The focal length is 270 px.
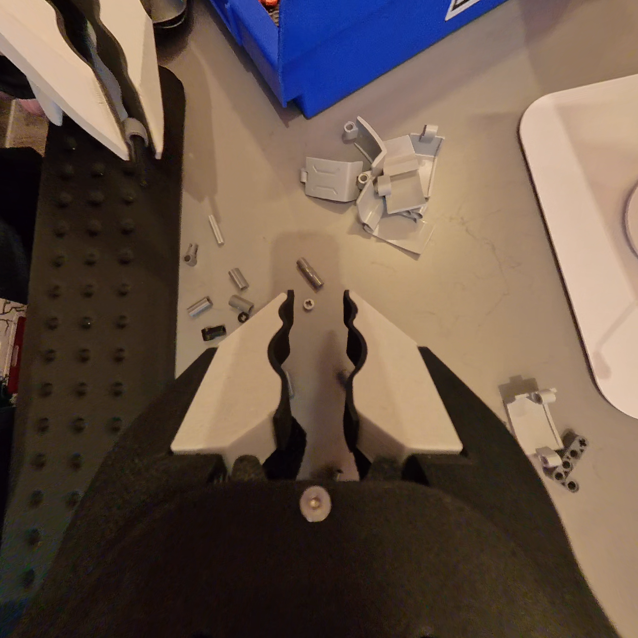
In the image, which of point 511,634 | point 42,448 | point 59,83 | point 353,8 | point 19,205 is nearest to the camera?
point 511,634

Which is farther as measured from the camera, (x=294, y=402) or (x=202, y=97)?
(x=202, y=97)

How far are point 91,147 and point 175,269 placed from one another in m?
0.107

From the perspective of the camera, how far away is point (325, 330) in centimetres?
18.6

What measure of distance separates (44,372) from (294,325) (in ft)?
0.542

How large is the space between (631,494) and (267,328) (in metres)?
0.236

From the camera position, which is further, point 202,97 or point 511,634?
point 202,97

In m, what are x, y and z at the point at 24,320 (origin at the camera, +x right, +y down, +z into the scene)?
(-0.211, 0.001, 0.192)

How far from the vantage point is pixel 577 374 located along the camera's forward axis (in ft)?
0.558

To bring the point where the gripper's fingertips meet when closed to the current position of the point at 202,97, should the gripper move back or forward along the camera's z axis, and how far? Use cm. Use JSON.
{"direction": "forward", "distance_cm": 6.5}

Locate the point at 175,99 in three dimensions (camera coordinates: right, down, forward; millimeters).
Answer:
(-111, -170, 207)

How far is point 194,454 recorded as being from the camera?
2.41 inches

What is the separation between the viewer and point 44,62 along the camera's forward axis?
0.100m

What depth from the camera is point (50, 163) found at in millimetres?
194

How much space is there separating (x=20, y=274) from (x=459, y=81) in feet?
1.174

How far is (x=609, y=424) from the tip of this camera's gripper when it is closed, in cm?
19.6

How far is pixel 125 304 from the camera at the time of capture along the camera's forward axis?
179 millimetres

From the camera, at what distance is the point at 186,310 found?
7.44 inches

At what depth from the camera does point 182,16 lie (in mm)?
210

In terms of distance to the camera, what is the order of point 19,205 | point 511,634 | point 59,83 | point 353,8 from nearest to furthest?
point 511,634 → point 59,83 → point 353,8 → point 19,205

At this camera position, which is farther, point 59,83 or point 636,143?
point 636,143

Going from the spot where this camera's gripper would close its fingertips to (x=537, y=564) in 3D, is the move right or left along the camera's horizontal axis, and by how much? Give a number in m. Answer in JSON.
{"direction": "right", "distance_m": 0.037}

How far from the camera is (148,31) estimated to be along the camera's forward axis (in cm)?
12.4

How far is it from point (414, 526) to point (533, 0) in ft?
1.163

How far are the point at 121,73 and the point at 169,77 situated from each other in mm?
127

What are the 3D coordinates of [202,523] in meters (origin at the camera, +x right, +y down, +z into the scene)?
(-0.020, 0.036, 0.047)

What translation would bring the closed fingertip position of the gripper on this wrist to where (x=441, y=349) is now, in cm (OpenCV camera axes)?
(8.1, 3.5, 2.6)
